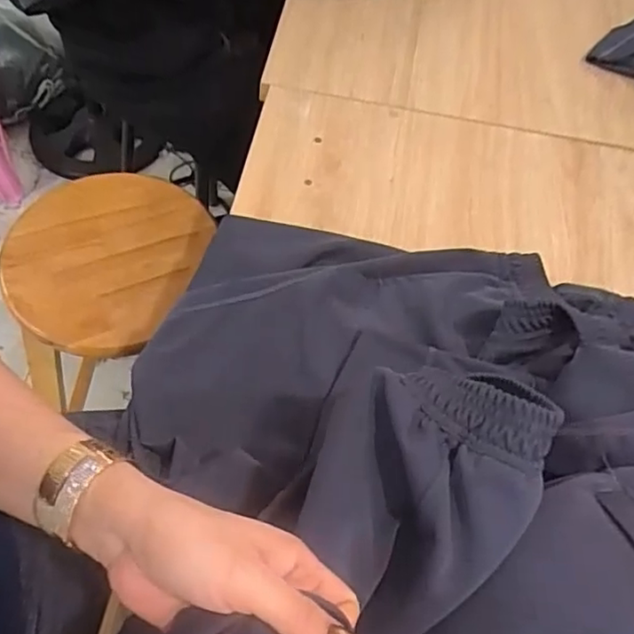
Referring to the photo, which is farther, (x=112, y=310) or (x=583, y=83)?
(x=583, y=83)

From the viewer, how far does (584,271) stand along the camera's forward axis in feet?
2.166

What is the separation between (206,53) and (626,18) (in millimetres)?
565

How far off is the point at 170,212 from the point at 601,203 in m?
0.509

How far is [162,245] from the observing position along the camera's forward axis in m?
0.778

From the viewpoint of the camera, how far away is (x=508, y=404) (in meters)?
0.352

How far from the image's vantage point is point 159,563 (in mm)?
267

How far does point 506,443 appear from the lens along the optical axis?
1.138 ft

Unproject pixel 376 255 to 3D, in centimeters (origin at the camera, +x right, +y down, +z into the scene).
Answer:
(5.5, -5.9, 59.0)

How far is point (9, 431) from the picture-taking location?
31.1 cm

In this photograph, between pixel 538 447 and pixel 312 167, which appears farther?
pixel 312 167

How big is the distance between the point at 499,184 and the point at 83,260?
50.1 cm

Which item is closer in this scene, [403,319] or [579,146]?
[403,319]

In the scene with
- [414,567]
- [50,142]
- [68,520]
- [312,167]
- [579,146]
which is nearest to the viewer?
[68,520]

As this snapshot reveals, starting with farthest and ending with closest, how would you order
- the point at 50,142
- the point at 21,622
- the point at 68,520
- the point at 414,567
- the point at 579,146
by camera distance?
the point at 50,142 → the point at 579,146 → the point at 21,622 → the point at 414,567 → the point at 68,520

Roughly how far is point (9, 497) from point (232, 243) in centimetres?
33.3

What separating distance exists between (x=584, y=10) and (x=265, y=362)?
0.682 metres

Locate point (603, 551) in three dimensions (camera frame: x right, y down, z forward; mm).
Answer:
(148, 123, 337)

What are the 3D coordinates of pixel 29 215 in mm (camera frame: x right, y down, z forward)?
(-380, -134, 781)

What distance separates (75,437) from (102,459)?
2.1 centimetres

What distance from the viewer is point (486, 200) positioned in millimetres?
676

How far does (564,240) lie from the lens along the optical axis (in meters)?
0.665

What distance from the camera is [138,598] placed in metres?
0.285
